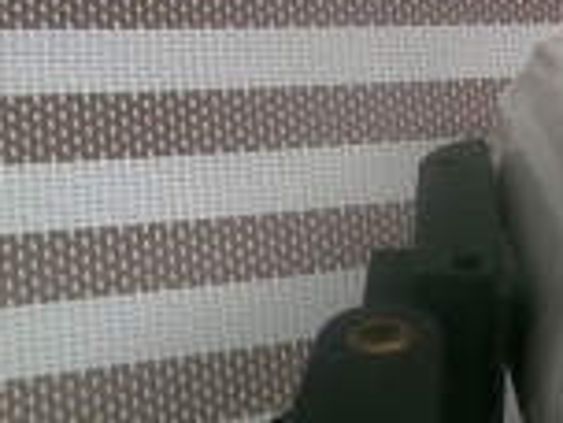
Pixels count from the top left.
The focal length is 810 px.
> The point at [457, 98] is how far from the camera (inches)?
Maybe 6.1 in.
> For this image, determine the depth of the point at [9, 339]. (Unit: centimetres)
The depth is 13.9 cm.
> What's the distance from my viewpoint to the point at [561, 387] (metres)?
0.077 m, roughly.
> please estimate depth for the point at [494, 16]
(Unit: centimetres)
Looks like 15.6 cm.
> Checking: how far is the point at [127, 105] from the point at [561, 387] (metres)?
The distance is about 0.093 m.
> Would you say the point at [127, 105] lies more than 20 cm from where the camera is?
no
